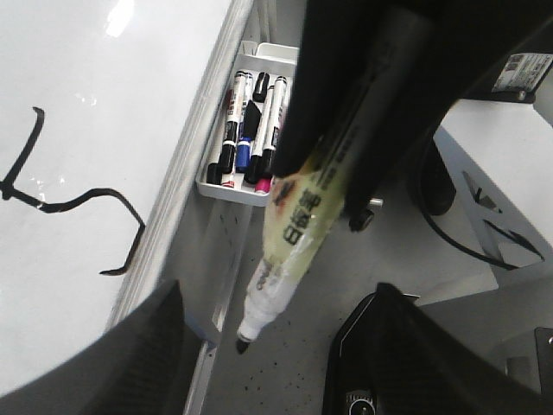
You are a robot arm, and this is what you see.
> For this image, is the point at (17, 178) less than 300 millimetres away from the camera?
Yes
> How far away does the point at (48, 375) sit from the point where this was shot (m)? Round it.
Roughly 0.07 metres
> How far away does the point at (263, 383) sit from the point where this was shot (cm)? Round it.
Roughly 99 centimetres
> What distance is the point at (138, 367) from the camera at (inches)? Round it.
Roughly 3 inches
